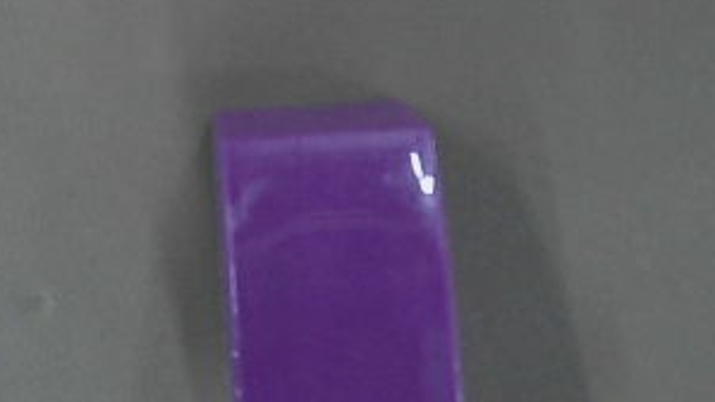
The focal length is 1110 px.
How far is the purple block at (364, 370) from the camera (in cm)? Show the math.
Physical span ≈ 3.0 cm
Opposite edges: (234, 380), (458, 364)
Span in the image = √((458 - 234)² + (380 - 364)²) = 225 px
Depth = focal length · physical span / span in the image = 1110 · 3.0 / 225 = 14.8 cm
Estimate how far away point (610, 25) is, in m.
0.182
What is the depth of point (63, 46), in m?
0.176
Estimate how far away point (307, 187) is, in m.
0.147
